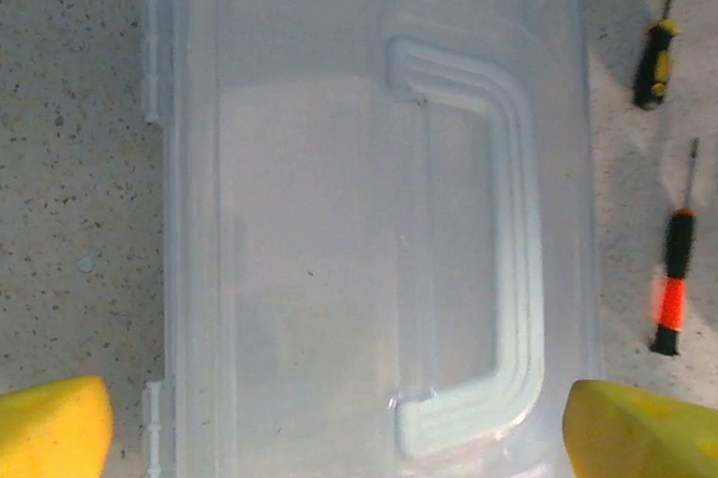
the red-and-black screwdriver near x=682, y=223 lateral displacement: Right by 8.7 in.
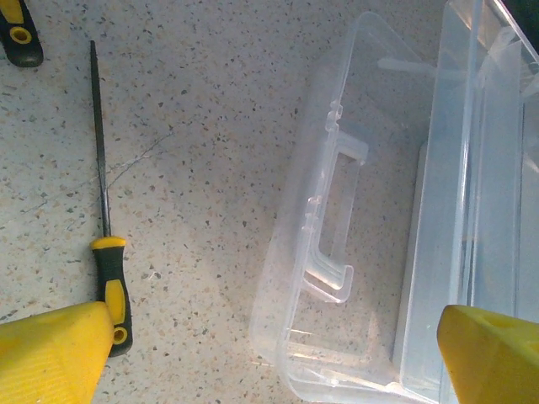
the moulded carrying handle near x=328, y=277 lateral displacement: Right by 1.7 in.
